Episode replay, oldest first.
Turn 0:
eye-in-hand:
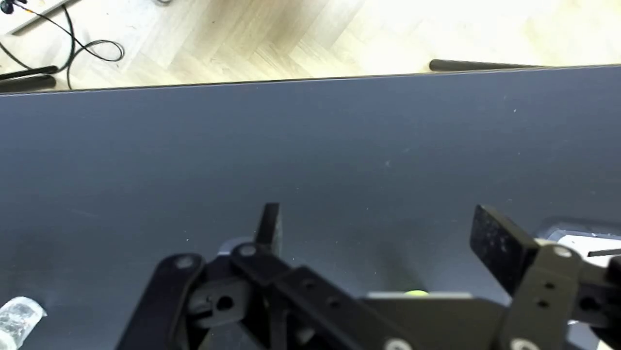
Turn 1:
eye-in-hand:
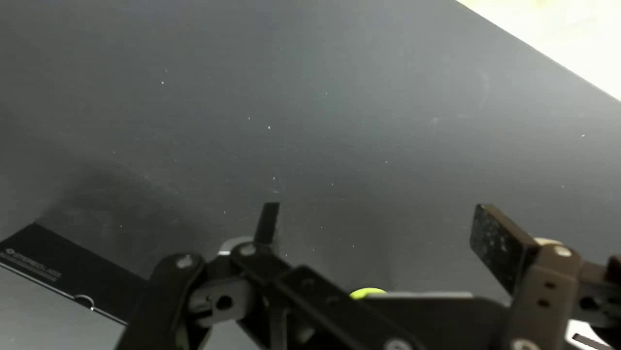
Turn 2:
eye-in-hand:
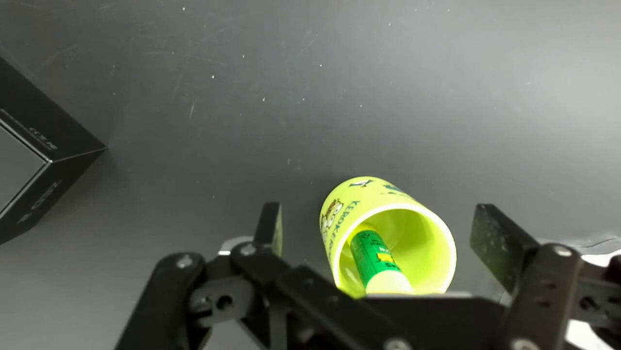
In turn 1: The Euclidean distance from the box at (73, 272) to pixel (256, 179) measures 22 cm.
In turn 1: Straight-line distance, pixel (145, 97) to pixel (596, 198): 57 cm.
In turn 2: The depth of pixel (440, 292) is 25 cm.
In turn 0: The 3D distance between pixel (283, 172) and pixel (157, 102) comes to 18 cm.
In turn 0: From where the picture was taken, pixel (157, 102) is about 44 cm away.
